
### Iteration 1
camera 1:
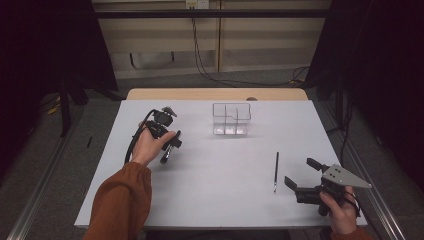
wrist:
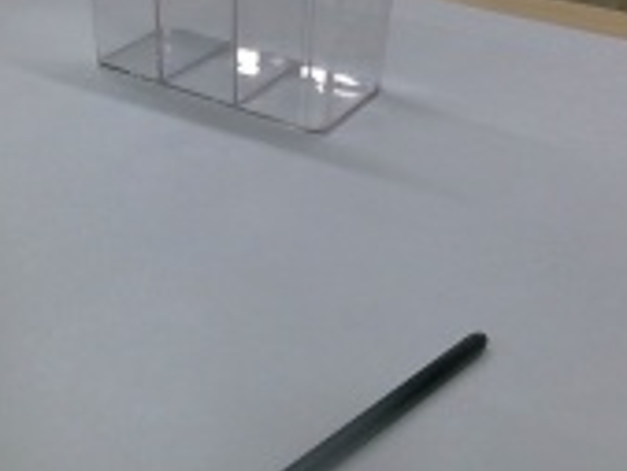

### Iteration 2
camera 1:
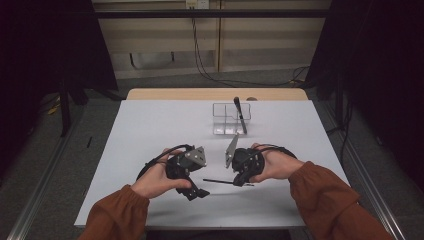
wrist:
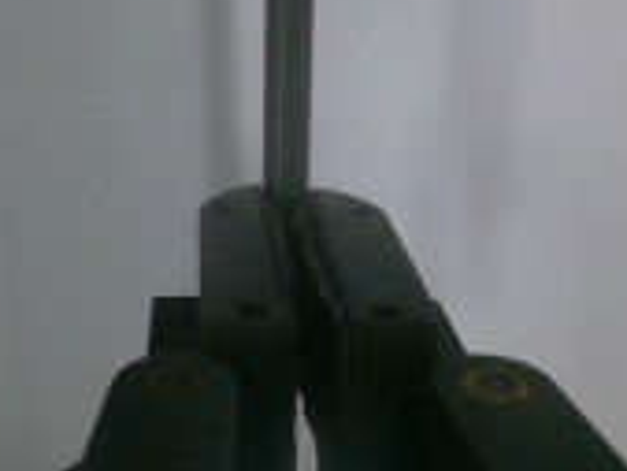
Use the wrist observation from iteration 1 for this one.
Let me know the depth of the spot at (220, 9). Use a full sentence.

The distance from the camera to the spot at (220, 9) comes out to 32.0 centimeters.

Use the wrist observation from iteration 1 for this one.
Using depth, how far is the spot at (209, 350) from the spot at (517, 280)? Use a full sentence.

The distance of the spot at (209, 350) from the spot at (517, 280) is about 10.0 centimeters.

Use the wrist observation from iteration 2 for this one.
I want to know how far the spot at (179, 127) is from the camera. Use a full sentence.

Relative to the camera, the spot at (179, 127) sits at a depth of 15.2 centimeters.

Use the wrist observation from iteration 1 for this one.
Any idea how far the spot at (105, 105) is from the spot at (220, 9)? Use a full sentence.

A string stretched from the spot at (105, 105) to the spot at (220, 9) would measure 6.8 centimeters.

